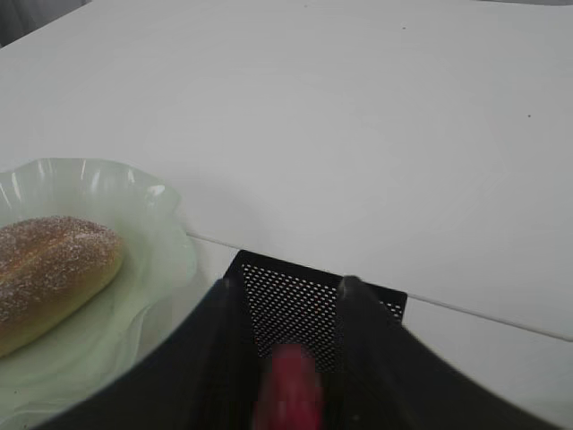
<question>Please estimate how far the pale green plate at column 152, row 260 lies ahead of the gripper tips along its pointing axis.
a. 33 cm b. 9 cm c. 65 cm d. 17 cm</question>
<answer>d</answer>
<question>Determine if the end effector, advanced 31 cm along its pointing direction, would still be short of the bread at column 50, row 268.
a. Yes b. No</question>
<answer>b</answer>
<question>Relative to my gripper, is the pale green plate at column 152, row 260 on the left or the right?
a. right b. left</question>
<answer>b</answer>
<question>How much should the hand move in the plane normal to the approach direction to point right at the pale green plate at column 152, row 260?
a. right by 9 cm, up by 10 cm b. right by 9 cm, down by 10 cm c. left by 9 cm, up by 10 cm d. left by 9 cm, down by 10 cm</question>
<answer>d</answer>
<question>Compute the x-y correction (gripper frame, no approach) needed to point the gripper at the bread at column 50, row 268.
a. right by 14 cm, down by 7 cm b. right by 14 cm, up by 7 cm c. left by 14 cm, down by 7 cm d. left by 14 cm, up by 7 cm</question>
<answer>c</answer>
